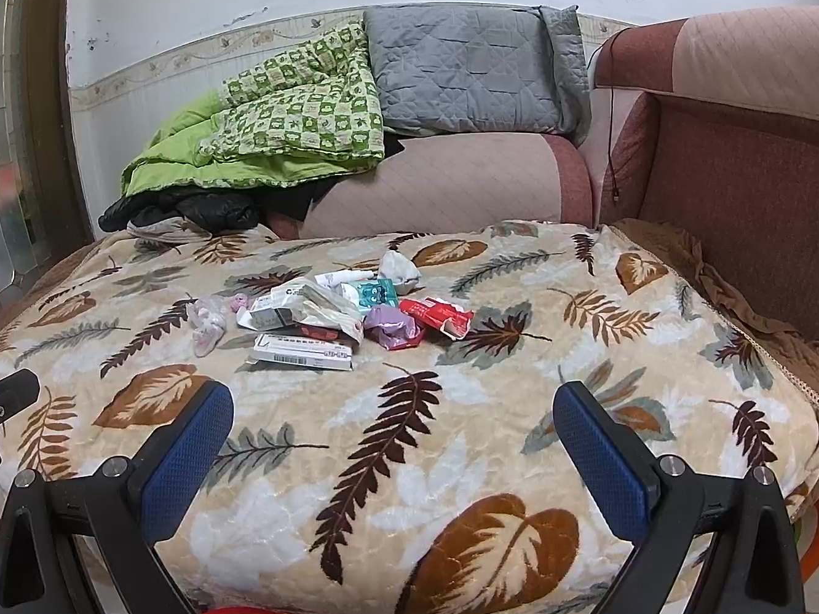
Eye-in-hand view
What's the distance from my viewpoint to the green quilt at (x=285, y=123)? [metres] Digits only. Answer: 0.793
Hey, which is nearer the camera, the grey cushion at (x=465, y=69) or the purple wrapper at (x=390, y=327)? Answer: purple wrapper
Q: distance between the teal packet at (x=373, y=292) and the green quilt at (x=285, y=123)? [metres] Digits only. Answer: 0.511
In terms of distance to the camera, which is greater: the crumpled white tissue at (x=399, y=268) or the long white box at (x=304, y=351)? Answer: crumpled white tissue
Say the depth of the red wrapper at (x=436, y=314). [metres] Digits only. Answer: 0.448
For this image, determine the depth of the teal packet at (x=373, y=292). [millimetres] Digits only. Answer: 517
